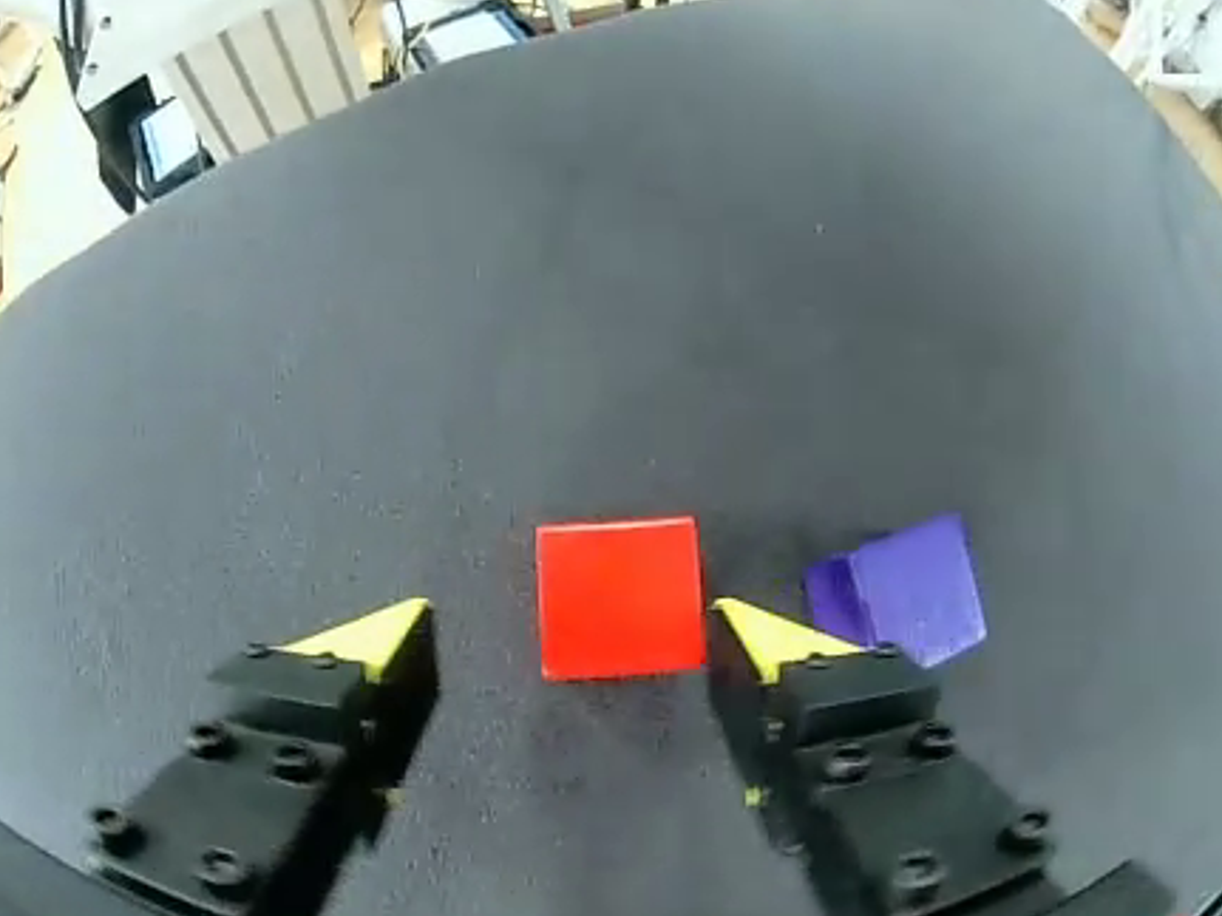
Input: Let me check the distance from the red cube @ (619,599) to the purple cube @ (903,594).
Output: A string stretched from the red cube @ (619,599) to the purple cube @ (903,594) would measure 59 mm.
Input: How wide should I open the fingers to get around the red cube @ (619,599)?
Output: The breadth of the red cube @ (619,599) is about 31 mm.
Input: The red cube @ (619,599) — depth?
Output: The range from the camera to the red cube @ (619,599) is 106 mm.
